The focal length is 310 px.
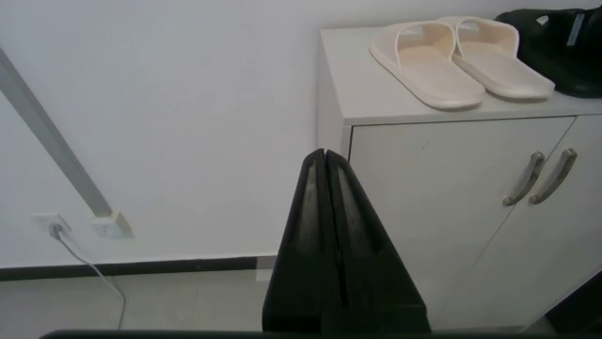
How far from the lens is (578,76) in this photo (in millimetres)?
354

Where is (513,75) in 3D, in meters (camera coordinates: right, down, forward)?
(0.254, -0.115, 0.356)

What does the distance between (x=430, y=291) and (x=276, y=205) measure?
429mm

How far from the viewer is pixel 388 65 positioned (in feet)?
1.310

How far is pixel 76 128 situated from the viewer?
2.162 ft

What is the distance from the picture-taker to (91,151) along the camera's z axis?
0.699m

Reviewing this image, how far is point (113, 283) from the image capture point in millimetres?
1010

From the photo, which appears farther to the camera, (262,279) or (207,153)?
(262,279)

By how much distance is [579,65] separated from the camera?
1.219ft

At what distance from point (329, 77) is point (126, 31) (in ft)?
1.253

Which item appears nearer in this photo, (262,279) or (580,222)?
(580,222)

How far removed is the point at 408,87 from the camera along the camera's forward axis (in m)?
0.361

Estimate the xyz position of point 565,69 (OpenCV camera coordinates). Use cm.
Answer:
(32.6, -12.6, 36.7)

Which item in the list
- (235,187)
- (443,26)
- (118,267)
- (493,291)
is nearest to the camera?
(443,26)

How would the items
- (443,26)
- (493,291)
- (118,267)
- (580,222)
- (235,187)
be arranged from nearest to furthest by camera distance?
1. (443,26)
2. (580,222)
3. (493,291)
4. (235,187)
5. (118,267)

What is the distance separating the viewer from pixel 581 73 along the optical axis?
0.358 m

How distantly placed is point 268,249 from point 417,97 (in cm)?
75.2

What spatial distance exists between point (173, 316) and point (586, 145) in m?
1.046

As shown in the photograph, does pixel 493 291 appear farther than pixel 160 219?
No

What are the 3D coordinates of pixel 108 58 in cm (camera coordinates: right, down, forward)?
(-34.8, -21.2, 56.7)

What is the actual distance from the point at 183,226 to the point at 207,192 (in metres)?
0.163

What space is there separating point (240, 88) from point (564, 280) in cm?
76.8

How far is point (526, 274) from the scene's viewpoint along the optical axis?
0.594 metres
